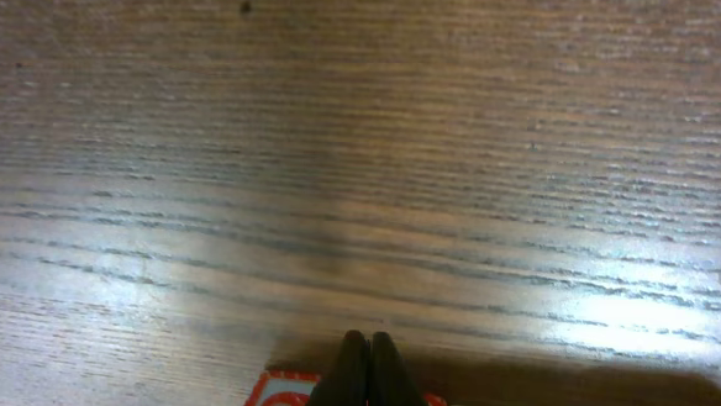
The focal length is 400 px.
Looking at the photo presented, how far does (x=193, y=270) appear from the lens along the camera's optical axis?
0.405 feet

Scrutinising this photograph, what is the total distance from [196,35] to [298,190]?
0.046 m

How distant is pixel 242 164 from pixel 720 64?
0.114 meters

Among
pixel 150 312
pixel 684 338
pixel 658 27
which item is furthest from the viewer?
pixel 150 312

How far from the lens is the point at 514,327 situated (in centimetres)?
11.3

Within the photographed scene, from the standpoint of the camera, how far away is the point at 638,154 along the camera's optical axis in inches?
3.65

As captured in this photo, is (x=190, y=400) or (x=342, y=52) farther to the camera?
(x=190, y=400)

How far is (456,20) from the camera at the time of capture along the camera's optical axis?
0.089 m

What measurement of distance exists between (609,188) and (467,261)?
39 mm

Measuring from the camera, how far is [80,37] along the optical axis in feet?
0.340

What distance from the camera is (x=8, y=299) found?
0.457 ft

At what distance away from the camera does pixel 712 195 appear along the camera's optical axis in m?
0.093

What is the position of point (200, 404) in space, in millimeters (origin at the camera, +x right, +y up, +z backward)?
(-57, -72, -143)

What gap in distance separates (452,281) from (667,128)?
6.3 centimetres

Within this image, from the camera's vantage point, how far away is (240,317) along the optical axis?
12.7 centimetres

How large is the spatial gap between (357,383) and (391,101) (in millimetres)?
63

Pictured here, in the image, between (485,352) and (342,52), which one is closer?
(342,52)

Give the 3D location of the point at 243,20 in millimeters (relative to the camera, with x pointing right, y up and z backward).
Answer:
(-28, 44, -96)

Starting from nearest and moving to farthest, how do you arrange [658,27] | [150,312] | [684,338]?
[658,27], [684,338], [150,312]

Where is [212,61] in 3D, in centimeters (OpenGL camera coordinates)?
(-3.7, 3.6, -10.1)

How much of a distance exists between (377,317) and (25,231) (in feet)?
0.378

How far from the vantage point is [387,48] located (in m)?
0.093

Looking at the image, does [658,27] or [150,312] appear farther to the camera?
[150,312]
